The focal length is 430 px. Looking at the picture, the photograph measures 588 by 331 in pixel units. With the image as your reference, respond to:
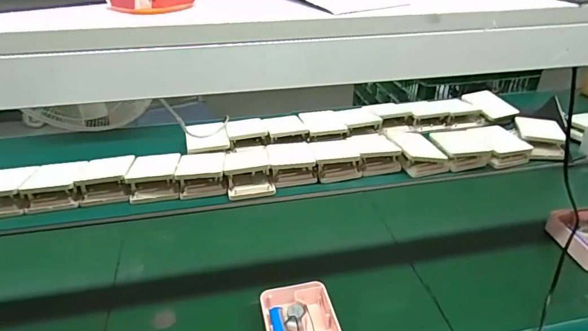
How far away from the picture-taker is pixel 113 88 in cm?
134.5

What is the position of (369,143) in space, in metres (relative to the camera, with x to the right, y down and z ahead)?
(0.181, -0.052, 1.018)

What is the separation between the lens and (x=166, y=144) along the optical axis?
1104 mm

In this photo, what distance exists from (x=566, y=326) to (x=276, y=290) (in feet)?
1.34

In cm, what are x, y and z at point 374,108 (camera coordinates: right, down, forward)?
(22.8, -16.0, 120.5)

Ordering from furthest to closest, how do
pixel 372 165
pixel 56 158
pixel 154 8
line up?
1. pixel 56 158
2. pixel 372 165
3. pixel 154 8

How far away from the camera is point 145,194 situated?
0.90 metres

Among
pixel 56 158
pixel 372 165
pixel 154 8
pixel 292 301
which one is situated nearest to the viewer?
pixel 154 8

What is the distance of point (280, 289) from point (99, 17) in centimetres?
44.4

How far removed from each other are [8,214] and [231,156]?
0.46 meters

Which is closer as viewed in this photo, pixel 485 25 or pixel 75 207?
pixel 485 25

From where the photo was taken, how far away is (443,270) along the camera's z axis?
0.79 meters

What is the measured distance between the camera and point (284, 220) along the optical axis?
88.3 centimetres

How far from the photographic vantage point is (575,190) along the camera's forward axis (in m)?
1.10

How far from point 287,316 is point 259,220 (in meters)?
0.29

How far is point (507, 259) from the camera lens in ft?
2.56

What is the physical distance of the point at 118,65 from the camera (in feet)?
4.38

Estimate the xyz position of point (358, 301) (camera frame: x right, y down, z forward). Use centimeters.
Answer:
(12.3, 26.2, 82.2)

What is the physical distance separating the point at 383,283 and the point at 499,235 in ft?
0.91

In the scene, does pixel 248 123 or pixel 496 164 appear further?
pixel 248 123

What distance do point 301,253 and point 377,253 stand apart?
149 millimetres

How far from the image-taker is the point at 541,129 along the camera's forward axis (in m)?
1.09

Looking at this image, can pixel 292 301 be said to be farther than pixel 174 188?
No
